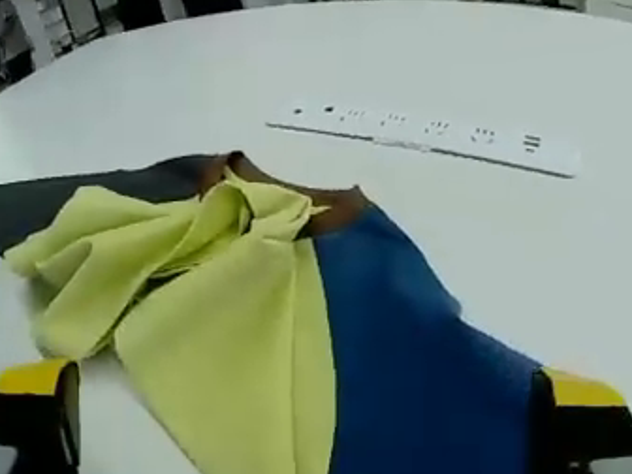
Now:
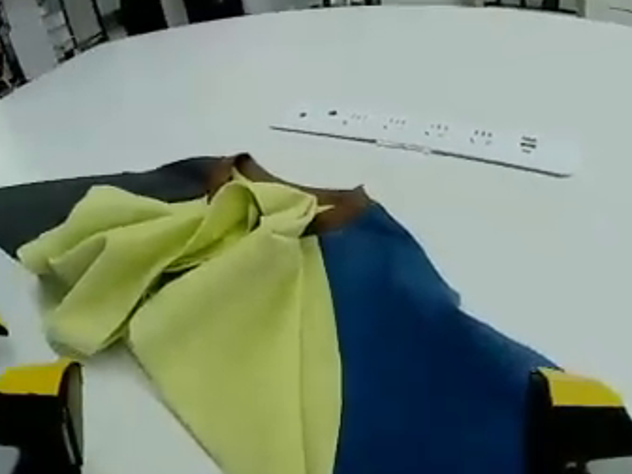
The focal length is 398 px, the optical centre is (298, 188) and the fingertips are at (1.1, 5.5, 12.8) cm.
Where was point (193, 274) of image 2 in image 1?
[181, 279]
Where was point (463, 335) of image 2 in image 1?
[463, 344]
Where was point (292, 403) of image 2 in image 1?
[284, 412]
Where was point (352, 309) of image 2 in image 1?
[347, 315]
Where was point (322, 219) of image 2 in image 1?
[317, 221]
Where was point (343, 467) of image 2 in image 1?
out of view
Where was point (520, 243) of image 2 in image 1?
[521, 247]
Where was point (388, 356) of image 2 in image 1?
[384, 365]
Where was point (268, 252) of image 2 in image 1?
[259, 257]
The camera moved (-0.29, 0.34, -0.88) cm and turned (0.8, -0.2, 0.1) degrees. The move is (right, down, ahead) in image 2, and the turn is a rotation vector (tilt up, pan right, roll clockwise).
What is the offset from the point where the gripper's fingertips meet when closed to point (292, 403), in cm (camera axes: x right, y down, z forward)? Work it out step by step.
In image 1: (284, 412)
Lens distortion: too large to triangulate
Depth by eye: about 16.1 cm
Right of the camera: about -0.3 cm
Down from the camera: about 9.7 cm
From the fingertips = (right, down, depth) - fingertips = (-0.3, 9.7, 16.1) - (1.1, 5.5, 12.8) = (-1.4, 4.2, 3.3) cm
Would the fingertips close on that exact spot? no
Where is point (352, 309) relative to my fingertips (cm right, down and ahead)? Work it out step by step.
In image 1: (347, 315)
Lens distortion: small
Corrected for the turn = (347, 315) rotated by (-0.8, 0.2, -0.1) degrees = (349, 321)
Parallax in y = 321 - 309 = 12 px
Pixels from centre = 321 - 188 = 133 px
Depth = (focal length * move down - pixels from centre * move ahead) / parallax = (398 * 0.34 - 133 * (-0.88)) / 12 = (135.32 - (-117.04)) / 12 = 252.36 / 12 = 21.0 cm
Right of the camera: about 3.0 cm
Down from the camera: about 6.6 cm
From the fingertips = (right, down, depth) - fingertips = (3.0, 6.6, 21.0) - (1.1, 5.5, 12.8) = (1.9, 1.1, 8.2) cm
Would the fingertips close on that exact spot? no
